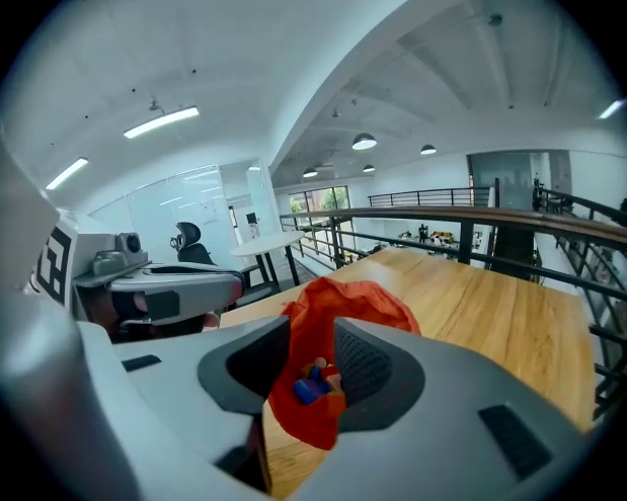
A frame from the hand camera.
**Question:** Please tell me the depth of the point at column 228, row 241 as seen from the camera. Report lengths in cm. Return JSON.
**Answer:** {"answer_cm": 316.6}

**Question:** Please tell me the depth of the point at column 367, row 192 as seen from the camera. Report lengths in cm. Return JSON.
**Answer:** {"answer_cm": 797.3}

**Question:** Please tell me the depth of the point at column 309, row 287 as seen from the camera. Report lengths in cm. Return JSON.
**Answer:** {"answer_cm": 22.1}

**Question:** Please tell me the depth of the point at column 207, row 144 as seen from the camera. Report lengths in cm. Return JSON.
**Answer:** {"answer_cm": 247.9}

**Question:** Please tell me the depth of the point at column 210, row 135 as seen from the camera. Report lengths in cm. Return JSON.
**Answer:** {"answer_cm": 243.3}

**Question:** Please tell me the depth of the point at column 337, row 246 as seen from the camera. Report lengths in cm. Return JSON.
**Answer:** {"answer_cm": 177.2}

